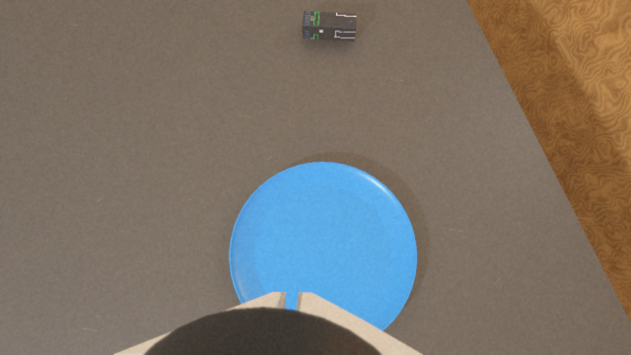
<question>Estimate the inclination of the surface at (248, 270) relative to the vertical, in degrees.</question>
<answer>68 degrees</answer>
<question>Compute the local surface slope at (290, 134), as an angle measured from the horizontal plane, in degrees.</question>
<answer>0 degrees</answer>
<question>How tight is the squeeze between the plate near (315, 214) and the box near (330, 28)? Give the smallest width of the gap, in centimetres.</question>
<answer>19.4 cm</answer>
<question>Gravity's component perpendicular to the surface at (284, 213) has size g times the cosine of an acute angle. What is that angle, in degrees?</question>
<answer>0 degrees</answer>
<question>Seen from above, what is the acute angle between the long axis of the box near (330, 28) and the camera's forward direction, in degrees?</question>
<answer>84 degrees</answer>
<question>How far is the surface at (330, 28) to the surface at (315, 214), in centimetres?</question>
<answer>25.9 cm</answer>
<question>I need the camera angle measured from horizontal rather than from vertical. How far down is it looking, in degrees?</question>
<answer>71 degrees</answer>
